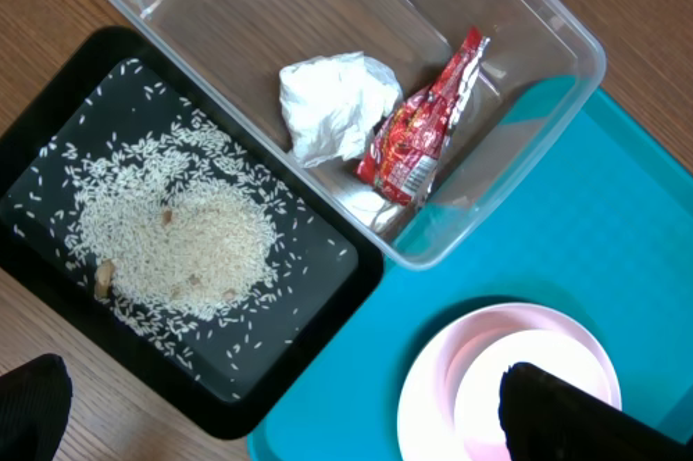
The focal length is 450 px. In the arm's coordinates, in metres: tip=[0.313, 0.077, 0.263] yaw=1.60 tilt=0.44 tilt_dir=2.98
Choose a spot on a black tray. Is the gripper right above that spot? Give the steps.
Black tray: at (311, 311)
Spot straight below the gripper: (257, 254)
Error right in the picture ≈ 0.044 m
Error up in the picture ≈ -0.047 m
Picture right, in the arm's axes = (cos(yaw), sin(yaw)) = (cos(1.60), sin(1.60)) = (-0.029, 1.000)
Picture up, in the arm's axes = (-sin(yaw), cos(yaw)) = (-1.000, -0.029)
Move = error right × picture right + error up × picture up = 0.044 × (-0.029, 1.000) + (-0.047) × (-1.000, -0.029) = (0.046, 0.045) m
Goal = tip + move = (0.313, 0.077) + (0.046, 0.045) = (0.359, 0.122) m
Distance to move = √(0.046² + 0.045²) = 0.064 m
Lined up (within 0.02 m)? 0.064 ≥ 0.02, so no
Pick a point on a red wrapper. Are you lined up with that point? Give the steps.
Red wrapper: at (399, 164)
Spot straight below the gripper: (257, 254)
Error right in the picture ≈ 0.101 m
Error up in the picture ≈ 0.069 m
Picture right, in the arm's axes = (cos(yaw), sin(yaw)) = (cos(1.60), sin(1.60)) = (-0.029, 1.000)
Picture up, in the arm's axes = (-sin(yaw), cos(yaw)) = (-1.000, -0.029)
Move = error right × picture right + error up × picture up = 0.101 × (-0.029, 1.000) + 0.069 × (-1.000, -0.029) = (-0.072, 0.099) m
Goal = tip + move = (0.313, 0.077) + (-0.072, 0.099) = (0.241, 0.176) m
Distance to move = √((-0.072)² + 0.099²) = 0.122 m
Lined up (within 0.02 m)? 0.122 ≥ 0.02, so no
